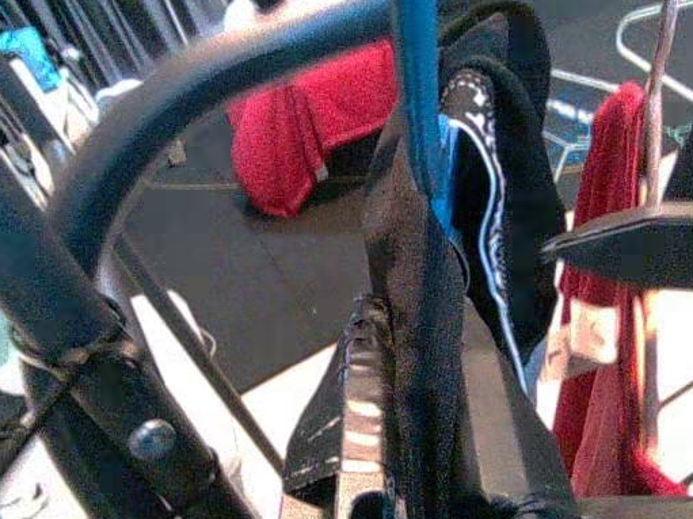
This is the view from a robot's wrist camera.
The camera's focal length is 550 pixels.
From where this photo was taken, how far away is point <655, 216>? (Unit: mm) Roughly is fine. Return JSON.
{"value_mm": 173}

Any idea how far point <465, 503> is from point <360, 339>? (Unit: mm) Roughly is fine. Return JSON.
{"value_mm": 24}

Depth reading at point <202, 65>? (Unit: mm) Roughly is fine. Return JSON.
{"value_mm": 145}

